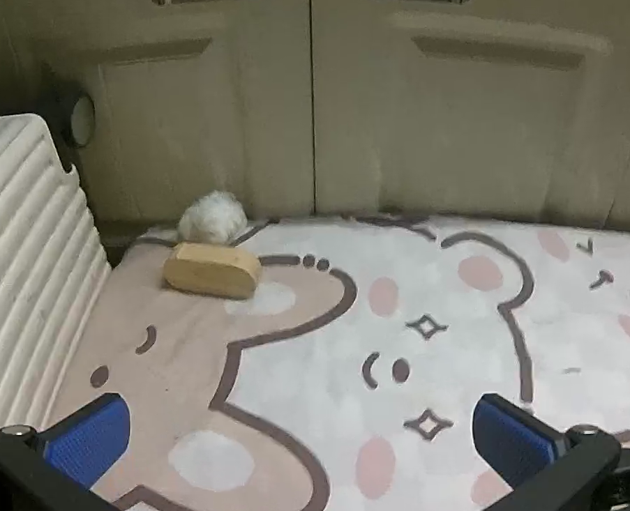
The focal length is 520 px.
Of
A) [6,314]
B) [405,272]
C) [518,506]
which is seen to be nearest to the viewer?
[518,506]

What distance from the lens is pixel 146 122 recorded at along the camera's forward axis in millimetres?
478

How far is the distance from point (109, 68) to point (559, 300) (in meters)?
0.474

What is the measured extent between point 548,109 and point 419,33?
0.504 feet

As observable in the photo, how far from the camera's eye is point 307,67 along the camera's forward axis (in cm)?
44.2

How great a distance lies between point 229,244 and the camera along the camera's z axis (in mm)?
522

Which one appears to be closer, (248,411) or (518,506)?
(518,506)

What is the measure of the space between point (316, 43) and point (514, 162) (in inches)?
9.33

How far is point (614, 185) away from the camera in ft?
1.707

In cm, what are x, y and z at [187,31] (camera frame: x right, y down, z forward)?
(-11.0, -19.5, 41.5)

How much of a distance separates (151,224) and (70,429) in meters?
0.486

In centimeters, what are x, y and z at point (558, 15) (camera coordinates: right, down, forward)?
(22.0, -21.8, 40.2)

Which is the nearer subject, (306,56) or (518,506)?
(518,506)

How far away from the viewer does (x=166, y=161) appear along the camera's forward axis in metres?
0.509

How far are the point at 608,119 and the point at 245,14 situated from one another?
371mm

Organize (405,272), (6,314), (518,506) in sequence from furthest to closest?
(405,272) > (6,314) > (518,506)

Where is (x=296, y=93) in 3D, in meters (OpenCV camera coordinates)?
(-0.017, -0.146, 0.458)

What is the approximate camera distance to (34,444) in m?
0.086

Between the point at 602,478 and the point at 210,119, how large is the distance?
0.460m

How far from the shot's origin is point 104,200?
1.757ft

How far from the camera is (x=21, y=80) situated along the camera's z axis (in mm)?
431

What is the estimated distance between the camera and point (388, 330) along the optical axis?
434 mm
